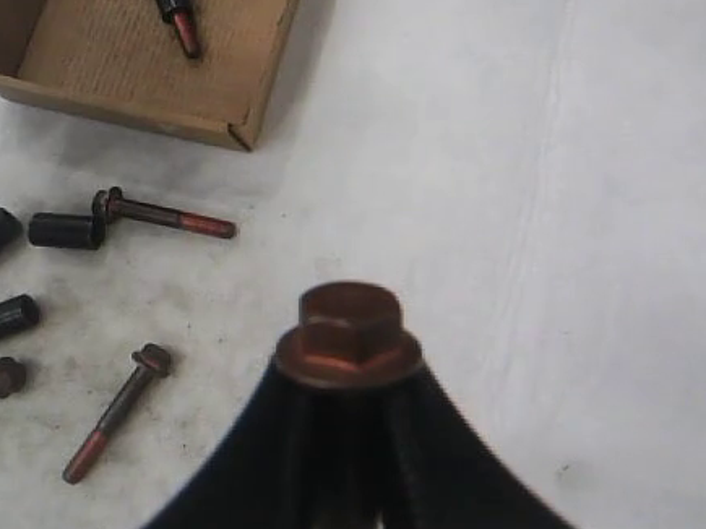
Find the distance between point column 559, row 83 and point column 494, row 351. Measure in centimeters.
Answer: 14.2cm
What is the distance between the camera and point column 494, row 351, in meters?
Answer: 0.387m
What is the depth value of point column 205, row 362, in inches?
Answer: 15.9in
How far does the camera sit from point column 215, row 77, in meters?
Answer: 0.431m
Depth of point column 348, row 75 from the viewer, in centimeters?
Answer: 42.2cm
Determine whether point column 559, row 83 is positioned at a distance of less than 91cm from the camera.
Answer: Yes
